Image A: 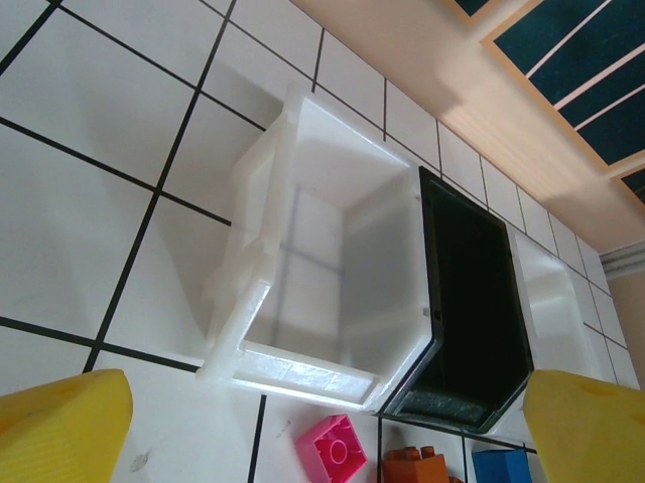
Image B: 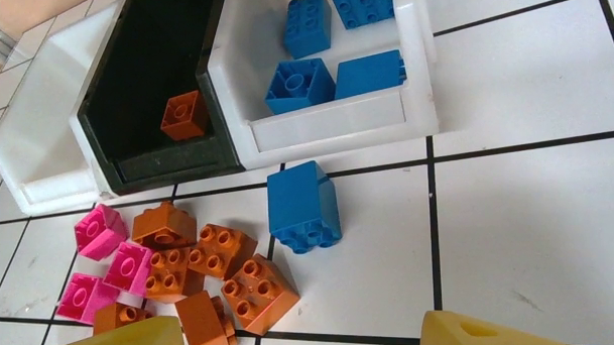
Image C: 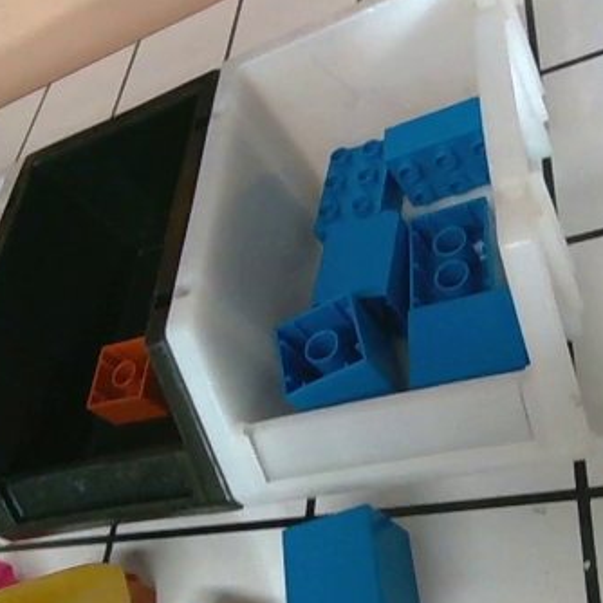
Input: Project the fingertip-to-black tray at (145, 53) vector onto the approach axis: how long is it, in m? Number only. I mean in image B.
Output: 0.296
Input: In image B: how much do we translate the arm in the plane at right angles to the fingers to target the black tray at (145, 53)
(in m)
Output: left: 0.131; up: 0.023
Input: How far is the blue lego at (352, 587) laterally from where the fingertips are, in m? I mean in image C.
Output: left: 0.002
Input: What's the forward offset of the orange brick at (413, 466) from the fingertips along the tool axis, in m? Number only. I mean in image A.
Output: 0.099
